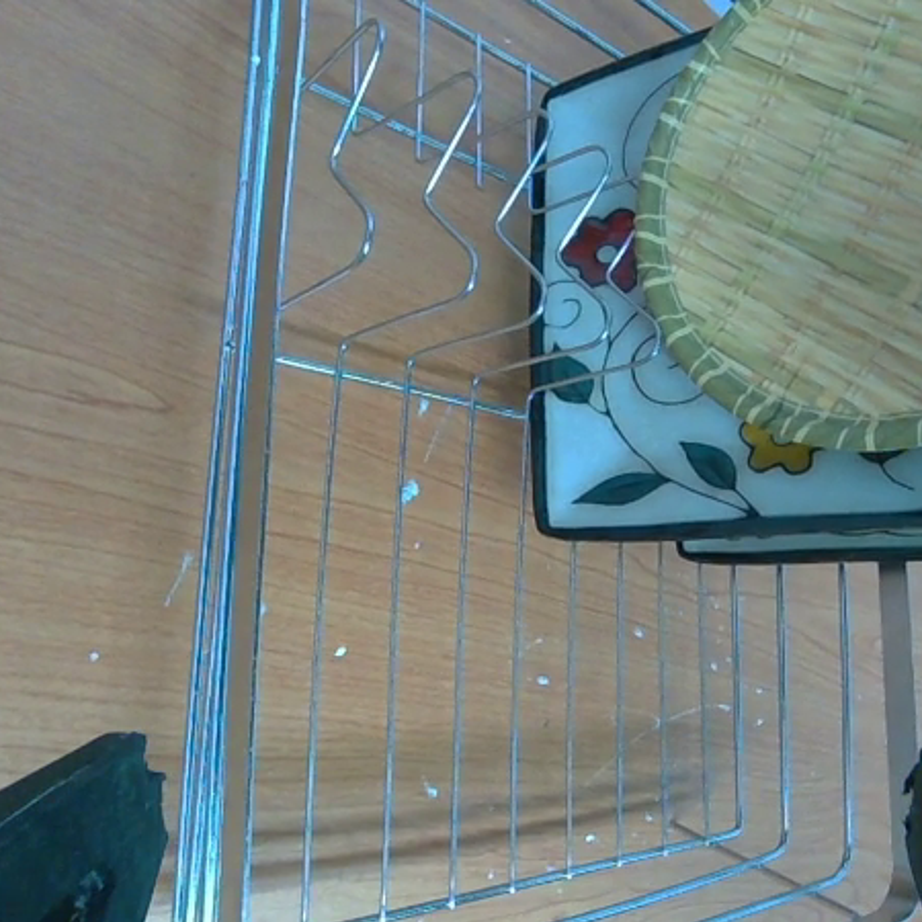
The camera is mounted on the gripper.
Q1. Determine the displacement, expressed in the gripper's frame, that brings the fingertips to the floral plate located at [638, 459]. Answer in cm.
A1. right: 4.2 / down: 5.2 / forward: 23.1

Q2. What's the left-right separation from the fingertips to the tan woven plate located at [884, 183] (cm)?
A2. right: 12.4

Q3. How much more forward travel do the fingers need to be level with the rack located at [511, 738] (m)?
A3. 0.206

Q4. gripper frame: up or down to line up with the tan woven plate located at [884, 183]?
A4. up

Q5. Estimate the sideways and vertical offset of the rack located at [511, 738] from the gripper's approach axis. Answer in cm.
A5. left: 0.9 / down: 17.6

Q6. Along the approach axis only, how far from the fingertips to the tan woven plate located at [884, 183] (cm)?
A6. 23.4

